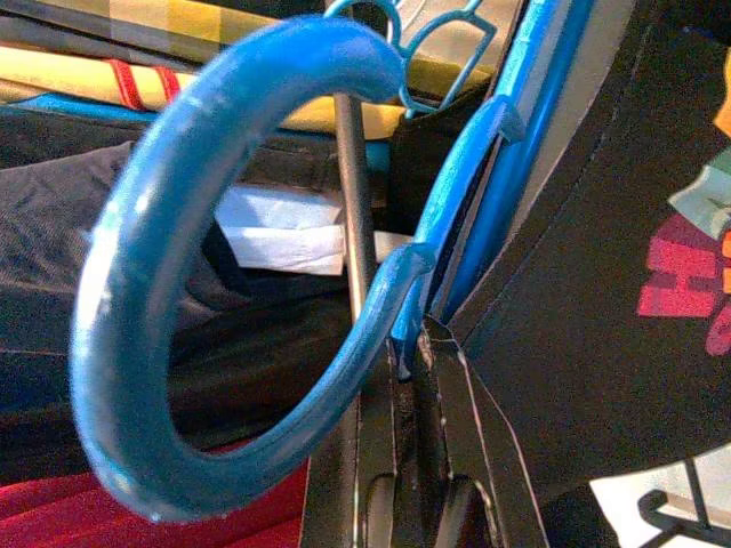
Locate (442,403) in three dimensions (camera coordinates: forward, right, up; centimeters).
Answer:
(7.3, 1.2, -2.1)

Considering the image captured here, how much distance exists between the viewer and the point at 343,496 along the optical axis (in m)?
0.064

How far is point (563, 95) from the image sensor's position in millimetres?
126

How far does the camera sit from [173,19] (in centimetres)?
31.0

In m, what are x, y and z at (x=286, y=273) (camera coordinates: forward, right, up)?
(0.337, -0.059, -0.002)

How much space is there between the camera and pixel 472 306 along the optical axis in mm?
107

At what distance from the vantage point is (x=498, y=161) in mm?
110

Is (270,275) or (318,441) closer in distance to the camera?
(318,441)

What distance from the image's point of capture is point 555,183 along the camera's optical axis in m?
0.113

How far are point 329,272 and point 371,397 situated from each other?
0.267m

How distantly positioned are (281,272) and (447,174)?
0.253 m

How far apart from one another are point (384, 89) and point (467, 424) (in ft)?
0.170

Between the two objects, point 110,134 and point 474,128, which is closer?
point 474,128

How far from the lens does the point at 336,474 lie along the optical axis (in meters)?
0.066

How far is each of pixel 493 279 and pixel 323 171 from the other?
0.814 ft

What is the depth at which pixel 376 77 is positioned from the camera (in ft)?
0.215

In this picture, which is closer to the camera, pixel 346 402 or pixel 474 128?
pixel 346 402
